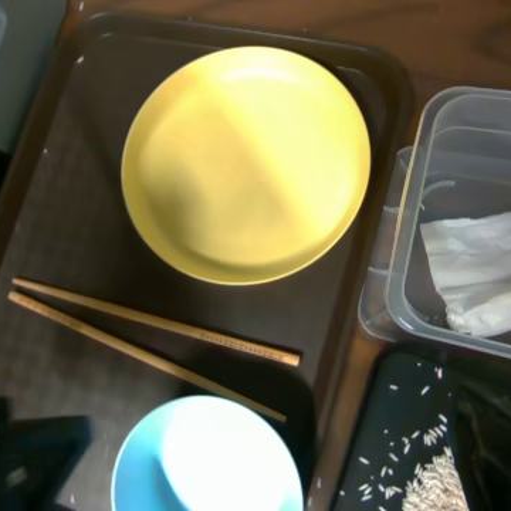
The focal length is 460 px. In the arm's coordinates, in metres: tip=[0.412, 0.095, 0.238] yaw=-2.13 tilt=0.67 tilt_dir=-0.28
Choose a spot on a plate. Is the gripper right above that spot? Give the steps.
Plate: at (246, 155)
Where the gripper would land: (288, 373)
Gap right in the picture ≈ -0.028 m
Gap up in the picture ≈ 0.165 m
Picture right, in the arm's axes = (cos(yaw), sin(yaw)) = (cos(-2.13), sin(-2.13)) = (-0.531, -0.848)
Picture up, in the arm's axes = (-sin(yaw), cos(yaw)) = (0.848, -0.531)
Move = gap right * picture right + gap up * picture up = -0.028 * (-0.531, -0.848) + 0.165 * (0.848, -0.531) = (0.155, -0.064) m
Goal = tip + move = (0.412, 0.095) + (0.155, -0.064) = (0.567, 0.031) m
Length of the move = sqrt(0.155^2 + (-0.064)^2) = 0.168 m
Lined up (within 0.02 m)? 0.168 >= 0.02, so no
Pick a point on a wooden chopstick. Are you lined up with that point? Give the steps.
Wooden chopstick: at (246, 347)
Where the gripper would land: (288, 373)
Gap right in the picture ≈ -0.029 m
Gap up in the picture ≈ 0.018 m
Picture right, in the arm's axes = (cos(yaw), sin(yaw)) = (cos(-2.13), sin(-2.13)) = (-0.531, -0.848)
Picture up, in the arm's axes = (-sin(yaw), cos(yaw)) = (0.848, -0.531)
Move = gap right * picture right + gap up * picture up = -0.029 * (-0.531, -0.848) + 0.018 * (0.848, -0.531) = (0.031, 0.015) m
Goal = tip + move = (0.412, 0.095) + (0.031, 0.015) = (0.443, 0.110) m
Length of the move = sqrt(0.031^2 + 0.015^2) = 0.034 m
Lined up (within 0.02 m)? 0.034 >= 0.02, so no
